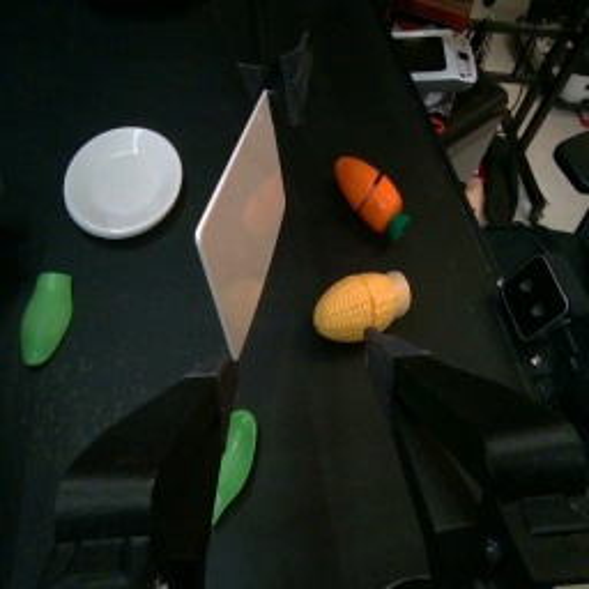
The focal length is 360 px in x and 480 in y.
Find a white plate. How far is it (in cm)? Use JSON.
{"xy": [120, 182], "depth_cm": 33.2}
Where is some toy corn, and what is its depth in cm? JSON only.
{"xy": [355, 304], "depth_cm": 27.0}
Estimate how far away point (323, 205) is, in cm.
35.6
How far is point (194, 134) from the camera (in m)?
0.376
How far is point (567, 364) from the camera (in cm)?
29.0
